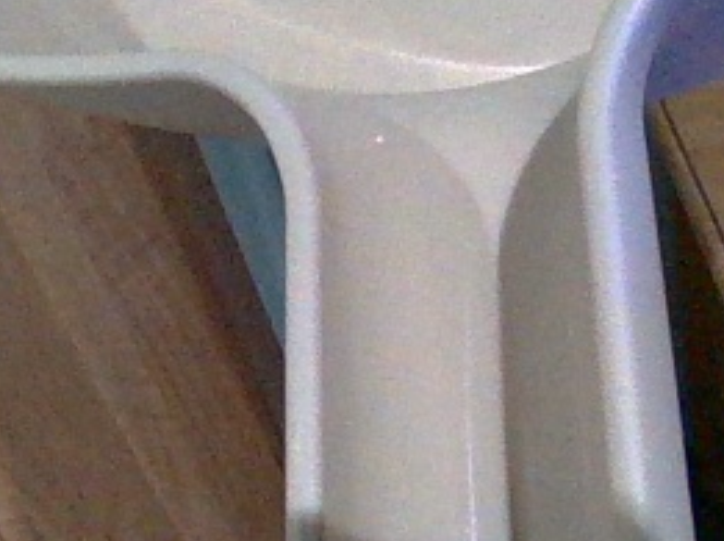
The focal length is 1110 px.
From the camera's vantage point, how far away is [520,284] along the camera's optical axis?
0.096m

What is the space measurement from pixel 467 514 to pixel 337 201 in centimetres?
2.8

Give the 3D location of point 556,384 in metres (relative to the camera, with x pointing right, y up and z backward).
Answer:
(0.015, -0.009, -0.084)

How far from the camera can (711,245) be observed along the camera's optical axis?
25.46 inches

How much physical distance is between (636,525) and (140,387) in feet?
1.331

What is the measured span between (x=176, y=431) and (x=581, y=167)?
40.9 centimetres

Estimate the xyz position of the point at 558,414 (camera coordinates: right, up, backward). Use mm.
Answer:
(15, -11, -83)

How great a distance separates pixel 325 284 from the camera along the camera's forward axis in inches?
3.36

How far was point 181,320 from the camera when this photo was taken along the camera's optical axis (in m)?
0.439

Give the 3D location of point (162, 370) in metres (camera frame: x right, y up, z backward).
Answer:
(-0.082, -0.041, -0.453)

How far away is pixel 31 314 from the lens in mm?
451

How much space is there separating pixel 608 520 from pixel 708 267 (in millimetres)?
595

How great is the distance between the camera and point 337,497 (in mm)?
81

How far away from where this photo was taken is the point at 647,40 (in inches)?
3.19

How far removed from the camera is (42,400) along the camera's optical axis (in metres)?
0.475

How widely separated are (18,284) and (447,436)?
37.8 centimetres

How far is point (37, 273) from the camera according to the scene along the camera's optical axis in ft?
1.410
